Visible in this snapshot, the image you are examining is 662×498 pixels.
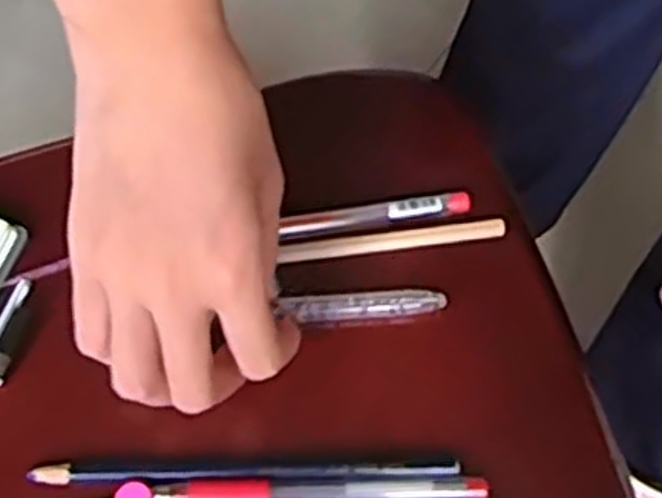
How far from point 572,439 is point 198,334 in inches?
6.15

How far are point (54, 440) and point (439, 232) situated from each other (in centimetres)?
17.5

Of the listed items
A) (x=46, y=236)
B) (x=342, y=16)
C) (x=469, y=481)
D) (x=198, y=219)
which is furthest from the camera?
(x=342, y=16)

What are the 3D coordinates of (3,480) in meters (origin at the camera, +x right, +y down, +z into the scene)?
(-0.123, 0.087, 0.367)

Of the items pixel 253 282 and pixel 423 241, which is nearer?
pixel 253 282

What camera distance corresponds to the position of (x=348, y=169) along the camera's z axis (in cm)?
42.6

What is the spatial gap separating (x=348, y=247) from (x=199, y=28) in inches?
5.23

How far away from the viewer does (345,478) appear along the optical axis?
36.8 cm

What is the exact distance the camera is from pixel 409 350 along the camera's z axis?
0.396 m

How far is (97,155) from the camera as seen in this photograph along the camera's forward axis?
0.313 metres

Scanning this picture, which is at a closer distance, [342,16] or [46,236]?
[46,236]

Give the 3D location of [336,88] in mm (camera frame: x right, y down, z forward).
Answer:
(2, -72, 445)

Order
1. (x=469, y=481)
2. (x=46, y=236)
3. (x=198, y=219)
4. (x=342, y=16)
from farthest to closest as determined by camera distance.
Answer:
(x=342, y=16), (x=46, y=236), (x=469, y=481), (x=198, y=219)

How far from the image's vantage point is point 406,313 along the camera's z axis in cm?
39.5

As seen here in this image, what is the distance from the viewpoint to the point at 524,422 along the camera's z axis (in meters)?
0.385

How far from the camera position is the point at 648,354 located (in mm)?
665

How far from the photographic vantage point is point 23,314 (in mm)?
388

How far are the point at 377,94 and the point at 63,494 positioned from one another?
0.711ft

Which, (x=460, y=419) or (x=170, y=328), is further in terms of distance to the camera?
(x=460, y=419)

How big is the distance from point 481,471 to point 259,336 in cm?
10.8

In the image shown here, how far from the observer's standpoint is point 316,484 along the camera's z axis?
14.36 inches

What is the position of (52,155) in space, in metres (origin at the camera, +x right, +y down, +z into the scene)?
(-0.120, -0.040, 0.425)
